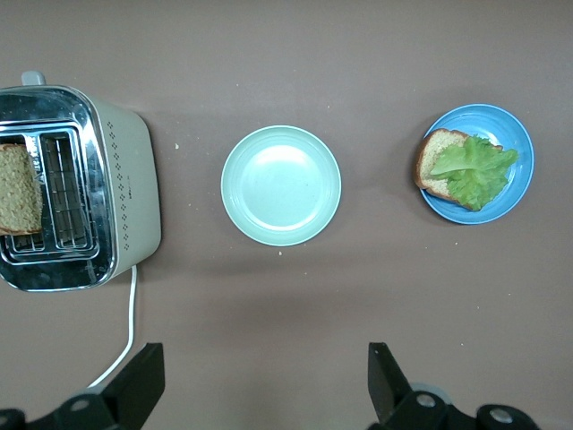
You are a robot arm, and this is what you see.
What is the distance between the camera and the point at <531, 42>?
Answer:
56.6 cm
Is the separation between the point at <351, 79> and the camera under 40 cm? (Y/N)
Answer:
N
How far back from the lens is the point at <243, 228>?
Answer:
58.3 cm
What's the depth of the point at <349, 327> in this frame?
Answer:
63.0 cm
